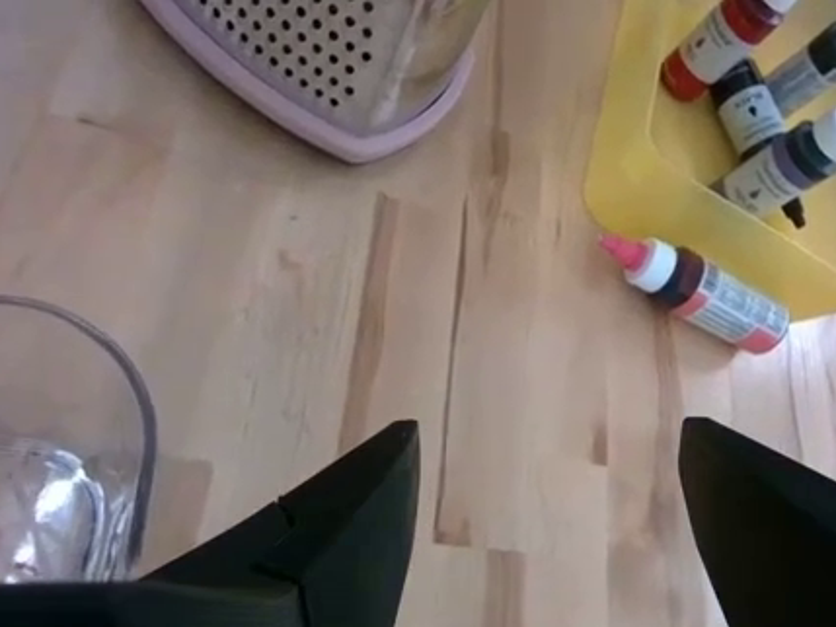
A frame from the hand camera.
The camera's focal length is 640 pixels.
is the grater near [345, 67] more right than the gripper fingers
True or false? false
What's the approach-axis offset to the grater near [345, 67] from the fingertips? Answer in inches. 6.8 inches
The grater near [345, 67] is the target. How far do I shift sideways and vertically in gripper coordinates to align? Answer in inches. left 2.8 inches, up 2.8 inches
